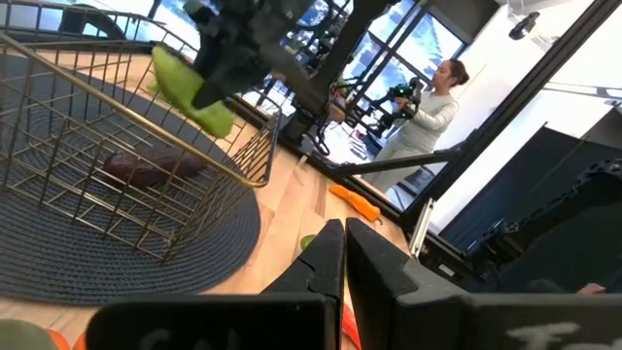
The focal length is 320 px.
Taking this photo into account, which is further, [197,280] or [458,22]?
[458,22]

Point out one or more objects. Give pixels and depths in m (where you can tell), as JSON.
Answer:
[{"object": "purple eggplant", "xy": [155, 167]}, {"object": "pepper", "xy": [190, 89], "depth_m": 0.325}]

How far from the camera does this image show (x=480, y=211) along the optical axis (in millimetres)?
3132

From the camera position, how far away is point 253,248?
0.37 meters

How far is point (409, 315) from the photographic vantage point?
0.05 metres

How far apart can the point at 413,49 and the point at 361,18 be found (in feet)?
10.83

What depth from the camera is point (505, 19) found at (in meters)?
3.34

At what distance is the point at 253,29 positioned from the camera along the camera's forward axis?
31.6 cm

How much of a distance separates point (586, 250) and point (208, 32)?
96.81 inches

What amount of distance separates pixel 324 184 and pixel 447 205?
328.6cm

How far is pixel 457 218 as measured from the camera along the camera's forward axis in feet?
11.12

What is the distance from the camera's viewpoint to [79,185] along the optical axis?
291 millimetres

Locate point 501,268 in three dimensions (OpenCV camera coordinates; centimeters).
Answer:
(51.2, 24.8, 85.4)

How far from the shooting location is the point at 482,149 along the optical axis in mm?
752

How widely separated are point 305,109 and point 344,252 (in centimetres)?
67.7

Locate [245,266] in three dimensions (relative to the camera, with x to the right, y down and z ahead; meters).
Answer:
(-0.075, 0.097, 0.344)

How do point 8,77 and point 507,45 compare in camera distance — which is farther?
point 507,45

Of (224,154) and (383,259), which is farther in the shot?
(224,154)
